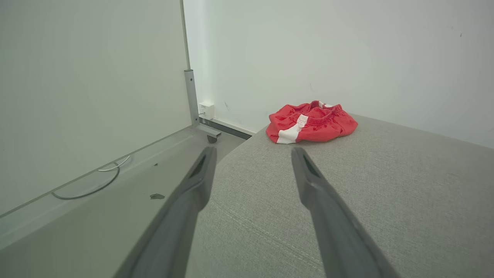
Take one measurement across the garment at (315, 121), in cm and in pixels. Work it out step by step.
True size ≈ 19.3 cm
Opposite edges: (269, 124), (354, 119)
Apparent size = √((354 − 269)² + (124 − 119)²) = 85 px
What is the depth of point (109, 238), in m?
0.54
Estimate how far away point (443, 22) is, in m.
0.48
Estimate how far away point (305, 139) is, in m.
0.36
